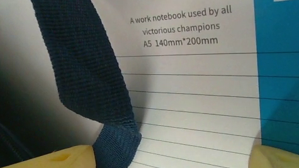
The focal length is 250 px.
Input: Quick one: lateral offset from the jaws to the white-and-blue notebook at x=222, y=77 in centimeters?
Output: right: 1.7
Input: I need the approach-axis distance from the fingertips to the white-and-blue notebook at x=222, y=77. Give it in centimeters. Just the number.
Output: 0.9
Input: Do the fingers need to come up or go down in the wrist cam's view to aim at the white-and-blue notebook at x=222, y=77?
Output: up
